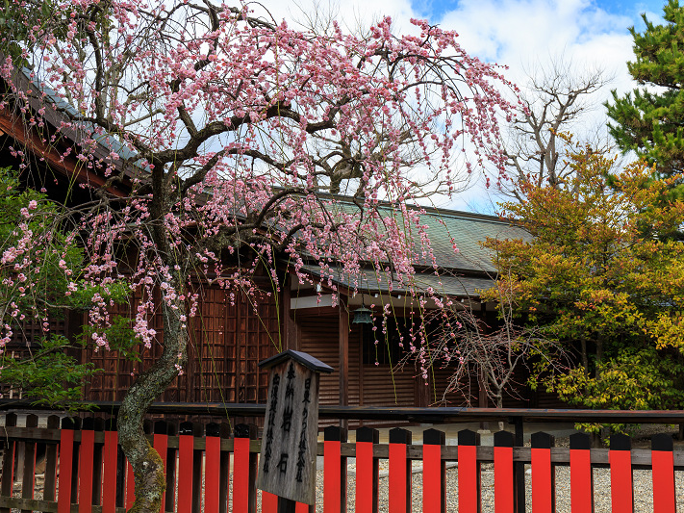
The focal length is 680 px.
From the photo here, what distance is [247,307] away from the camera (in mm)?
10882

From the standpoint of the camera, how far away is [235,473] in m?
4.55

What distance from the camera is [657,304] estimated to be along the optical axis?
11428mm

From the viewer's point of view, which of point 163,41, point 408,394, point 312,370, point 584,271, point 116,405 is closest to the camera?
point 312,370

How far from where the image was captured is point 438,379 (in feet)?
47.6

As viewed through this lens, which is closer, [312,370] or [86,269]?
[312,370]

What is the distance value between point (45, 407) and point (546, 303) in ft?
27.5

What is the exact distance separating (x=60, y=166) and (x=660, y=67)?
1387 centimetres

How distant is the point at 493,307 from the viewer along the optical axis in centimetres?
1367

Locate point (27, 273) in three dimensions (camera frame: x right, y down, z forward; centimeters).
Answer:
(-210, 12, 455)

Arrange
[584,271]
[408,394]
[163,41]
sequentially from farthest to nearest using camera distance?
[408,394] > [584,271] > [163,41]

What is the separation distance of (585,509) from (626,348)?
28.0 feet

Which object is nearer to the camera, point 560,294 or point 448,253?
point 560,294

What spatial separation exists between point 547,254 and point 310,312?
412 centimetres

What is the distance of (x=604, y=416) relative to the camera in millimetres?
3774

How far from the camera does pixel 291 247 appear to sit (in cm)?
637

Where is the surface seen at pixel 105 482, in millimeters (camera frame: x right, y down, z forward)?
(-1736, 1659, 4993)

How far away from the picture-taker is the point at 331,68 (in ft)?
13.3

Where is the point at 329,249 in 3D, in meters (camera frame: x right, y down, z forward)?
(-0.13, -0.07, 6.86)

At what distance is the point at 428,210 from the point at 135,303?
9512 mm

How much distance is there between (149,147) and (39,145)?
3.56m

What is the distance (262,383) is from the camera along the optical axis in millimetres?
11098
